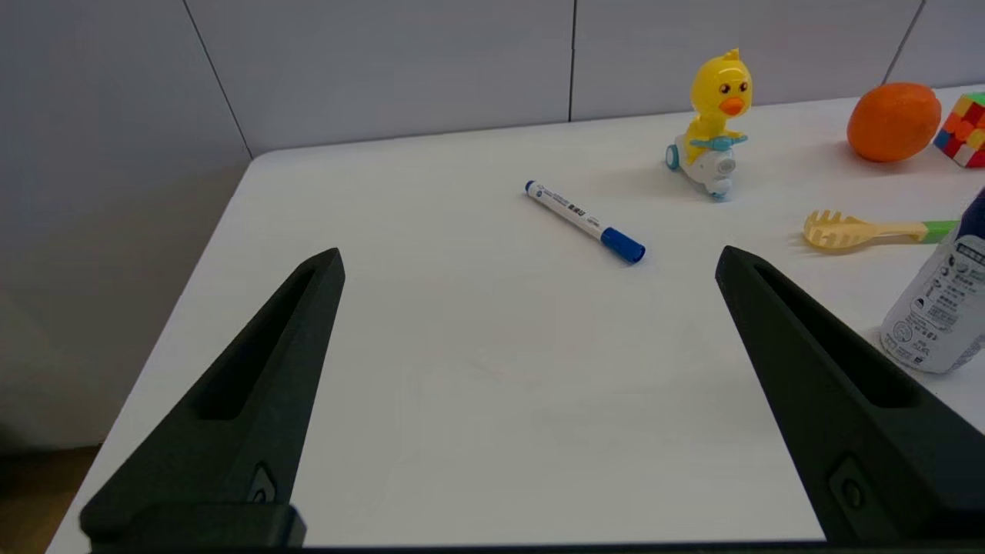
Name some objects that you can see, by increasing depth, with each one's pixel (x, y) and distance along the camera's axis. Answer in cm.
1. white can: [937, 325], 30.4 cm
2. blue whiteboard marker: [629, 250], 42.0 cm
3. yellow duck toy: [722, 89], 44.2 cm
4. orange fruit: [891, 121], 48.0 cm

